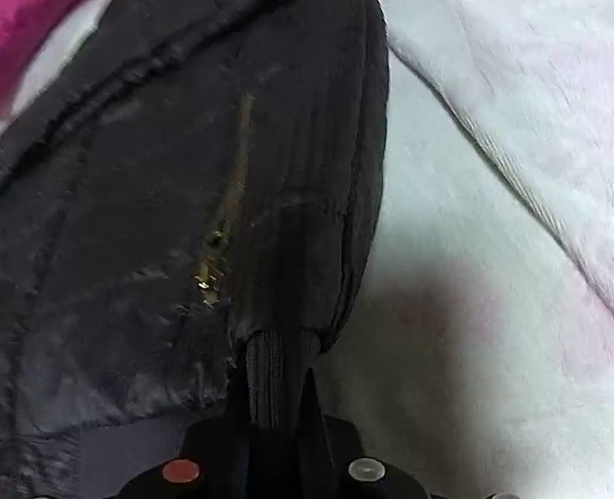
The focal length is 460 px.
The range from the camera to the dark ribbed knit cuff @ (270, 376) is 11 cm.
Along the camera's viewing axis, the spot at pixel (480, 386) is 15 cm out.
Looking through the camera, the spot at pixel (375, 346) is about 17 cm away.
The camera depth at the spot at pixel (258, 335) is 12 cm.
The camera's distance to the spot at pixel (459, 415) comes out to 15 cm.
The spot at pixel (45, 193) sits 37 cm from the camera.
